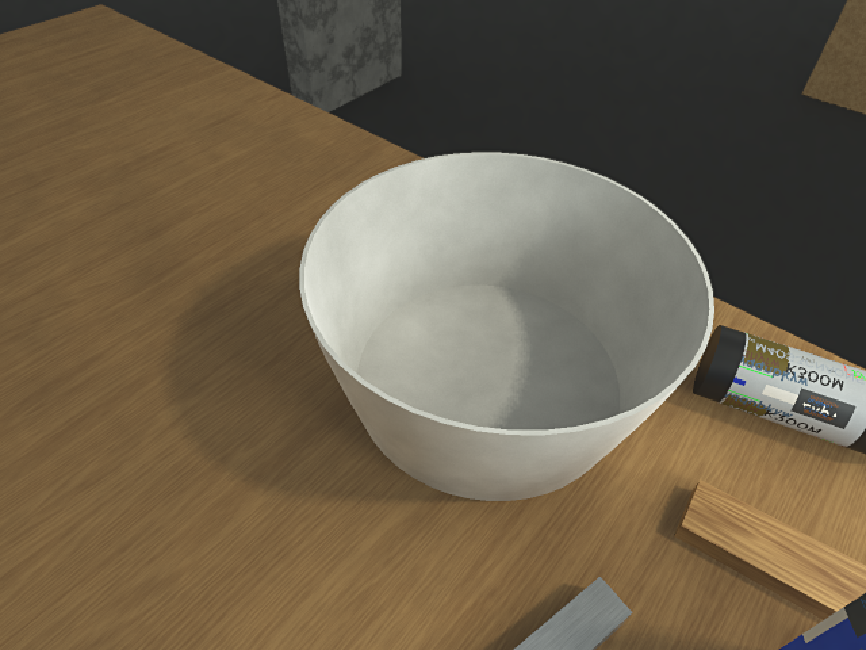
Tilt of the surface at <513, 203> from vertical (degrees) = 12
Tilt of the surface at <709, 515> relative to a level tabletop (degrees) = 0
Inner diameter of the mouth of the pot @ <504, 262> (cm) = 21.5
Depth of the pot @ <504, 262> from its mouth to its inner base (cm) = 9.9
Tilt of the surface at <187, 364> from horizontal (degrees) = 0
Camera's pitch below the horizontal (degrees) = 47
